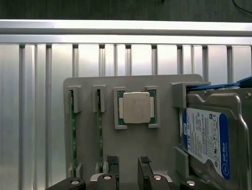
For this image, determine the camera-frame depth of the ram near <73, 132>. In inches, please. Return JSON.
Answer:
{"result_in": 10}
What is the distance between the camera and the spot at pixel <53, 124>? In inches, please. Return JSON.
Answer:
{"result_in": 11}
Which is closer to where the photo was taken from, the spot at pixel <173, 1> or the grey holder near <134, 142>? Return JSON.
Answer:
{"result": "grey holder near <134, 142>"}
